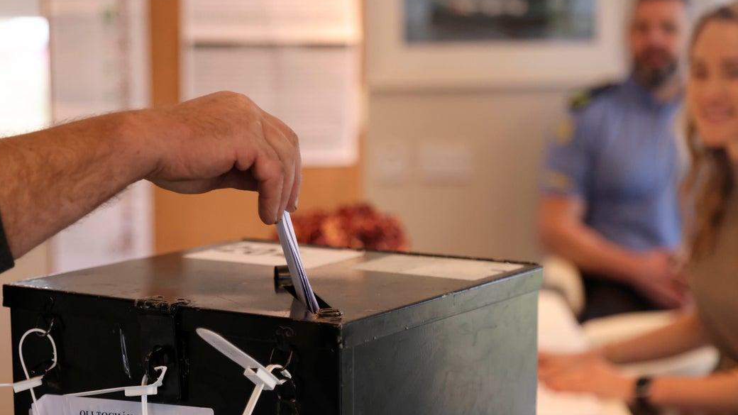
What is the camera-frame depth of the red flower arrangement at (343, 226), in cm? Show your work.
Edge pixels: (292, 222), (404, 229)
True size across the line of sight ≈ 21.5 cm
Size in the image = √((404 − 292)² + (229 − 222)²) = 112 px
Focal length ≈ 2300 px
Depth = focal length × true size / size in the image = 2300 × 21.5 / 112 = 441.5 cm
